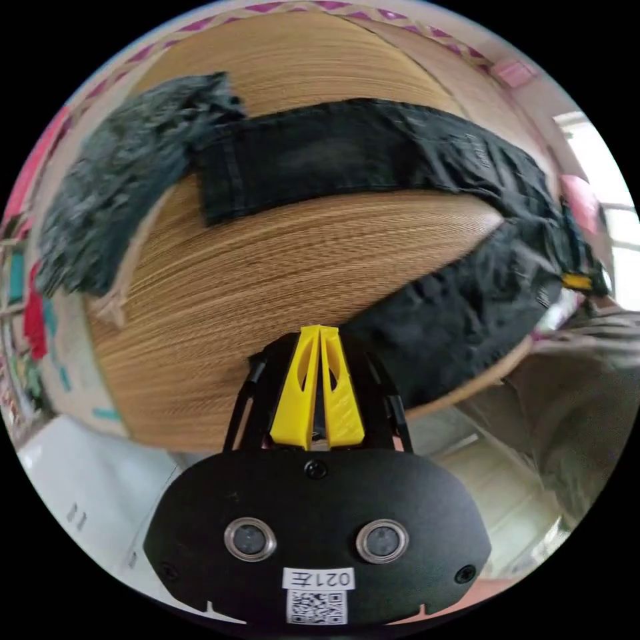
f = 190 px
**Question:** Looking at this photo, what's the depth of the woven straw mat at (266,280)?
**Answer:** About 0.241 metres.

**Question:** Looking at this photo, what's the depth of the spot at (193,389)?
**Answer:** About 0.259 metres.

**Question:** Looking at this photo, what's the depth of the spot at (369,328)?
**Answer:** About 0.256 metres.

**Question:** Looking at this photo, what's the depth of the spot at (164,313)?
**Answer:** About 0.235 metres.

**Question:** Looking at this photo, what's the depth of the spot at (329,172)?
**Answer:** About 0.215 metres.

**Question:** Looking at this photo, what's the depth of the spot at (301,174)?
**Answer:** About 0.212 metres.

